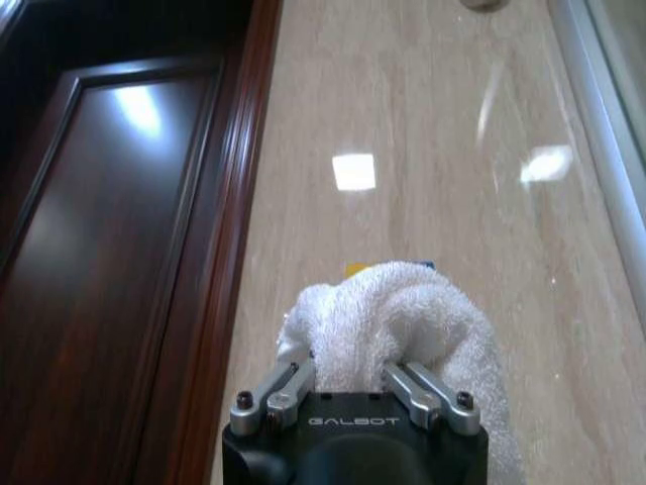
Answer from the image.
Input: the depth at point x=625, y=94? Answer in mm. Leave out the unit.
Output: 388
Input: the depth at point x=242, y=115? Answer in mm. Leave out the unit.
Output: 548
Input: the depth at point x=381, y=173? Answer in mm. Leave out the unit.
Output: 472
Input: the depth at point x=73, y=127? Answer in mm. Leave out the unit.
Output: 802
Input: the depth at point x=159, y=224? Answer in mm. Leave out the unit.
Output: 638
